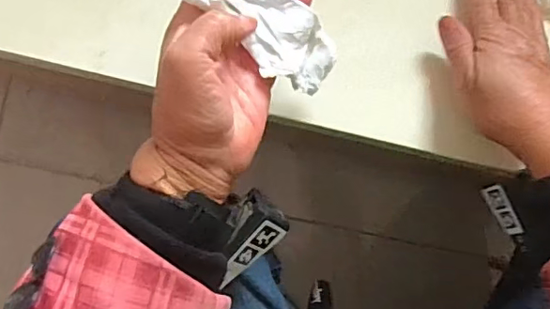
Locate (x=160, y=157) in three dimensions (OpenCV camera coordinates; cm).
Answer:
(-6.2, 0.1, 29.6)

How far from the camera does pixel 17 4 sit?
382 mm

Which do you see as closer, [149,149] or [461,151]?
[149,149]

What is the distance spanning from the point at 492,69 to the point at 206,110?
8.26 inches

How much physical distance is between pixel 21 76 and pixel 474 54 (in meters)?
0.503

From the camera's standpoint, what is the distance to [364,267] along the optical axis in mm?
736

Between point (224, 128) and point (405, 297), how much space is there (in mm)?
506

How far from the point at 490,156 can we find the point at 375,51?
120mm

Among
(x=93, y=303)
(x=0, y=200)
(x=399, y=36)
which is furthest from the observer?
(x=0, y=200)

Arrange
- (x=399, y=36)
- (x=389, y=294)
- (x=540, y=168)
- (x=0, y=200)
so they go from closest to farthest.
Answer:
(x=540, y=168) < (x=399, y=36) < (x=0, y=200) < (x=389, y=294)

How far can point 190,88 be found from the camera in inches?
10.90

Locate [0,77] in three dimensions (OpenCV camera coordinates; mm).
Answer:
(-316, -89, 630)

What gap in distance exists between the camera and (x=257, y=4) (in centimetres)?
31.4

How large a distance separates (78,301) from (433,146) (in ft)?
0.902

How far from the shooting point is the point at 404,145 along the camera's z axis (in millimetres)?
424

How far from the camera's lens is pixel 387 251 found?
73.1 centimetres

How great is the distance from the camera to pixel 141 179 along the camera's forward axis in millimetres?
294

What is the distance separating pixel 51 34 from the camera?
381 mm

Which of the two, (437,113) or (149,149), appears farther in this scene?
(437,113)

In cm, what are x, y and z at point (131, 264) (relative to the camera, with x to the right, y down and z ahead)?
(-7.2, 5.5, 27.9)

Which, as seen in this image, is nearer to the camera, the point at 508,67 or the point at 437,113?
the point at 508,67

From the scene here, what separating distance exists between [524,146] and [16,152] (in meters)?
0.550

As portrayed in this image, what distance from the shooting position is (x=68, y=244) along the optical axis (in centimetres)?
29.0
